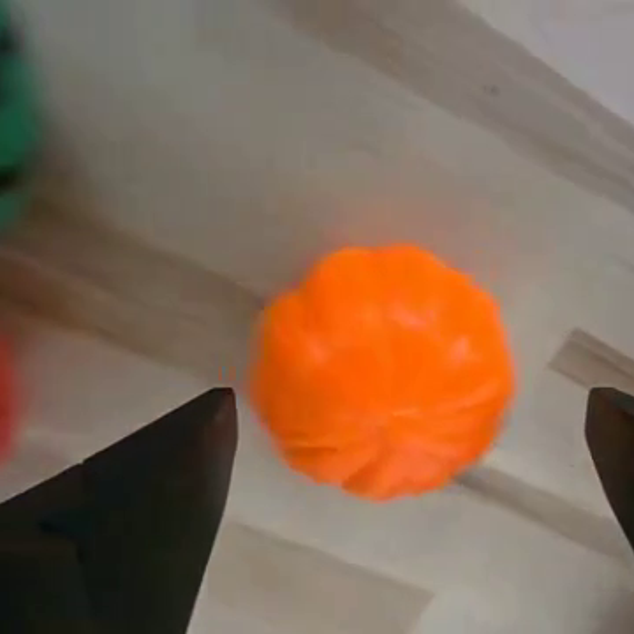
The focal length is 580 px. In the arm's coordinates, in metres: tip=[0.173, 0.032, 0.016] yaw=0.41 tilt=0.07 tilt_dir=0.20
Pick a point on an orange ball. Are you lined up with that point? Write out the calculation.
Orange ball: at (383, 372)
Going straight down, the gripper lands at: (429, 409)
Offset right in the picture ≈ -0.010 m
Offset up in the picture ≈ 0.012 m
Picture right, in the arm's axes = (cos(yaw), sin(yaw)) = (cos(0.41), sin(0.41)) = (0.917, 0.399)
Picture up, in the arm's axes = (-sin(yaw), cos(yaw)) = (-0.399, 0.917)
Move = offset right × picture right + offset up × picture up = -0.010 × (0.917, 0.399) + 0.012 × (-0.399, 0.917) = (-0.014, 0.007) m
Target = tip + move = (0.173, 0.032) + (-0.014, 0.007) = (0.159, 0.039) m
Length of the move = √((-0.014)² + 0.007²) = 0.016 m
Lined up (within 0.02 m)? 0.016 < 0.02, so yes
